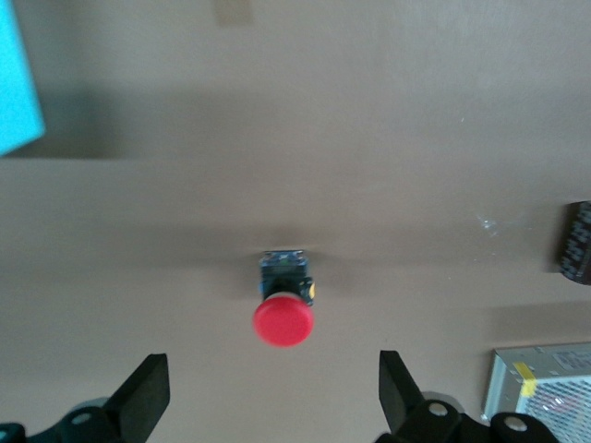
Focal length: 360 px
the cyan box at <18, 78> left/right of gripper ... Left
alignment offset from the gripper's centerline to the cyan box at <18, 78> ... Left by 6.7 inches, then up by 5.9 inches
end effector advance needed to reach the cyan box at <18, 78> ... 3.1 inches
